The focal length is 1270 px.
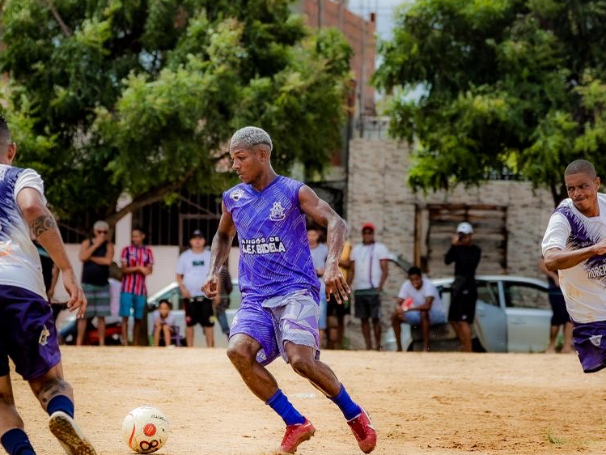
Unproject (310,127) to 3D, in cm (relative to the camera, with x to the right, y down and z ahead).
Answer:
(14, -188, 2392)

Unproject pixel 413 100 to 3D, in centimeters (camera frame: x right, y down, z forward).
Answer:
(198, -226, 2278)

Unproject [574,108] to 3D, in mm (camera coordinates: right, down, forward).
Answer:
(4775, -2082, 22432)

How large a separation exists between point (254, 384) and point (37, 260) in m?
2.18

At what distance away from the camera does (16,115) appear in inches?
934

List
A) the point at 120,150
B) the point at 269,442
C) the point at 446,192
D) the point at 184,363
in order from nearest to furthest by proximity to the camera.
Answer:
the point at 269,442
the point at 184,363
the point at 120,150
the point at 446,192

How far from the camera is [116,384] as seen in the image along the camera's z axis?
1234 centimetres

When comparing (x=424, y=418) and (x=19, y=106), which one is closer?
(x=424, y=418)

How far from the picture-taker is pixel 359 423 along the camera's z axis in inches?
321

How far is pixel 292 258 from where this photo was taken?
8.15m

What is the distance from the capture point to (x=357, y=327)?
2693 cm

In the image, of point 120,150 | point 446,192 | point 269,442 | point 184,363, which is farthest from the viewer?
point 446,192

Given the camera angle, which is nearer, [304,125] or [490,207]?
[304,125]

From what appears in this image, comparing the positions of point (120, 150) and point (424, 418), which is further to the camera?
point (120, 150)

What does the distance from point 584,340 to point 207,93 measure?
48.6 feet

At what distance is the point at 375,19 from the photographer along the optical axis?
40991 millimetres

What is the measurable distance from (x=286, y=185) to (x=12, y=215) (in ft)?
7.78

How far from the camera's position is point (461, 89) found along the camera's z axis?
885 inches

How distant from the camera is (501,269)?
2942cm

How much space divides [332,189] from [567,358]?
14.0 metres

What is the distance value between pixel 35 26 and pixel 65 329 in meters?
7.27

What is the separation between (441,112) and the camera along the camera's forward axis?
22.2m

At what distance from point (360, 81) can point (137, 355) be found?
20.6 metres
